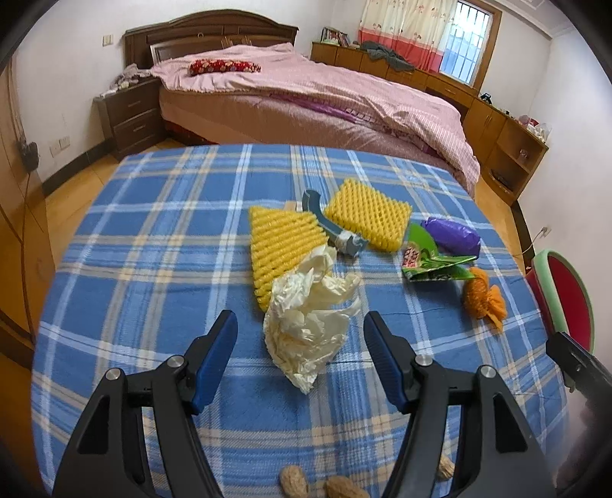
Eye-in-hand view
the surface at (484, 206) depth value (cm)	151
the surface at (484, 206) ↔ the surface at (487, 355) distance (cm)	197
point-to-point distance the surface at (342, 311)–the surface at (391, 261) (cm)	10
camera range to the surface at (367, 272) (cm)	19
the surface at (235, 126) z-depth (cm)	98
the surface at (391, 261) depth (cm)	20
